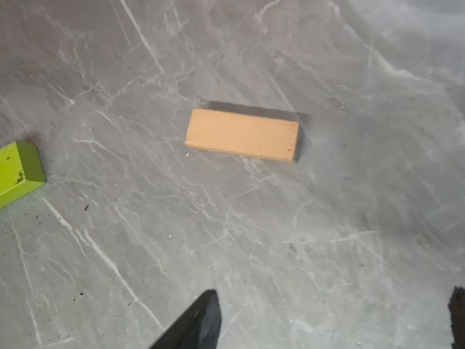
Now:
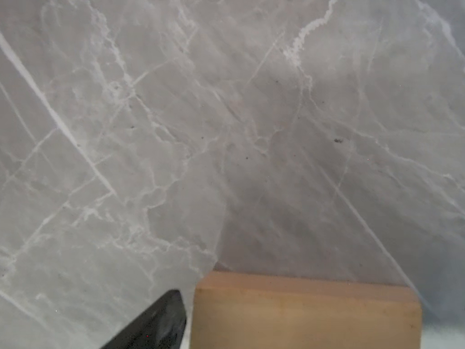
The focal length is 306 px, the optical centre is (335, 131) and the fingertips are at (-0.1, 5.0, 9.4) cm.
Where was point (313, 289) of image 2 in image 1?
[250, 116]
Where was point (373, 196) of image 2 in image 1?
[289, 84]
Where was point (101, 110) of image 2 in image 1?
[164, 36]
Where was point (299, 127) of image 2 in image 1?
[257, 49]
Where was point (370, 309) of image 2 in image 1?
[273, 122]
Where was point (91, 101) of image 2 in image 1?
[159, 32]
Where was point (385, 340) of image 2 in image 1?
[279, 136]
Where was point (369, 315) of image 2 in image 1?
[272, 125]
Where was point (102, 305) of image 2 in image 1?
[149, 124]
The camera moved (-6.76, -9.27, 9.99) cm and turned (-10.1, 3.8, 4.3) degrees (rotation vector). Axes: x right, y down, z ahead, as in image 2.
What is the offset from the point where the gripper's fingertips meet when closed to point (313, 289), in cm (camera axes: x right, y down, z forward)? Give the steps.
In image 1: (250, 116)
Lens distortion: small
Corrected for the turn = (250, 116) rotated by (10.1, -3.8, -4.3) degrees = (222, 68)
Disparity in y = 68 - 289 = -221 px
Pixels from centre = 68 - 131 = -63 px
Depth = (focal length × move down - pixels from centre × move ahead) / disparity = (306 × (-9.27) - (-63) × 9.99) / (-221) = (-2836.62 - (-629.37)) / (-221) = -2207.25 / (-221) = 10.0 cm
Right of the camera ≈ -0.7 cm
Down from the camera ≈ 4.8 cm
Offset = (right, down, depth) - fingertips = (-0.7, 4.8, 10.0) - (-0.1, 5.0, 9.4) = (-0.6, -0.2, 0.6) cm
Would closing now pinch that exact spot? maybe
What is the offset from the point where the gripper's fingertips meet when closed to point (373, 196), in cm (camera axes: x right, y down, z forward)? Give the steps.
In image 1: (289, 84)
Lens distortion: small
Corrected for the turn = (289, 84) rotated by (10.1, -3.8, -4.3) degrees = (260, 30)
Disparity in y = 30 - 196 = -166 px
Pixels from centre = 30 - 131 = -101 px
Depth = (focal length × move down - pixels from centre × move ahead) / disparity = (306 × (-9.27) - (-101) × 9.99) / (-166) = (-2836.62 - (-1008.99)) / (-166) = -1827.63 / (-166) = 11.0 cm
Right of the camera = (x - centre x) × depth / focal length = (373 - 335) × 11.0 / 306 = 1.4 cm
Down from the camera = (y - centre y) × depth / focal length = (196 - 131) × 11.0 / 306 = 2.3 cm
Offset = (right, down, depth) - fingertips = (1.4, 2.3, 11.0) - (-0.1, 5.0, 9.4) = (1.5, -2.7, 1.6) cm
Would closing now pinch that exact spot? no
